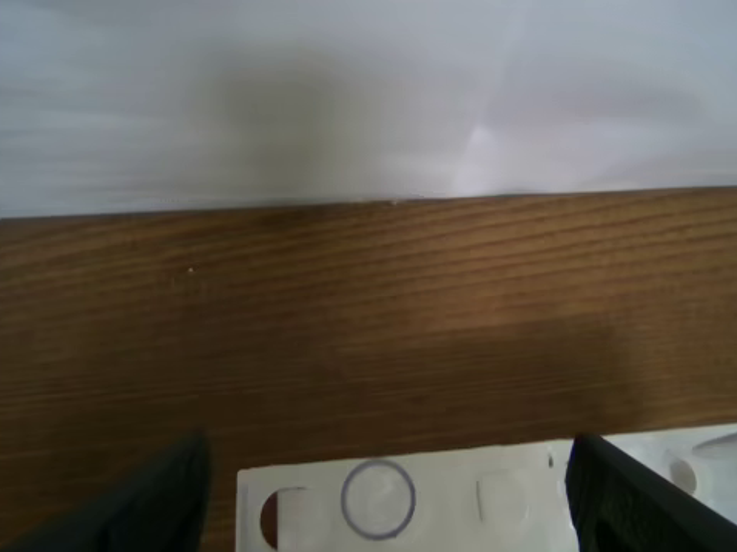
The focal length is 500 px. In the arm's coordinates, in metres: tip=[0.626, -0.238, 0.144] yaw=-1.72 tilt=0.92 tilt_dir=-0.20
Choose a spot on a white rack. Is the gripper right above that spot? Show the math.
White rack: pixel (497, 497)
Where the gripper would land: (374, 483)
Offset right in the image ≈ 0.037 m
Offset up in the image ≈ -0.003 m
Image right, in the arm's axes = (cos(yaw), sin(yaw)) = (cos(-1.72), sin(-1.72)) = (-0.149, -0.989)
Image up, in the arm's axes = (-sin(yaw), cos(yaw)) = (0.989, -0.149)
Move = offset right × image right + offset up × image up = 0.037 × (-0.149, -0.989) + (-0.003) × (0.989, -0.149) = (-0.008, -0.036) m
New position = tip + move = (0.626, -0.238) + (-0.008, -0.036) = (0.618, -0.274) m
Distance to move = √((-0.008)² + (-0.036)²) = 0.037 m
Lined up (within 0.02 m)? 0.037 ≥ 0.02, so no
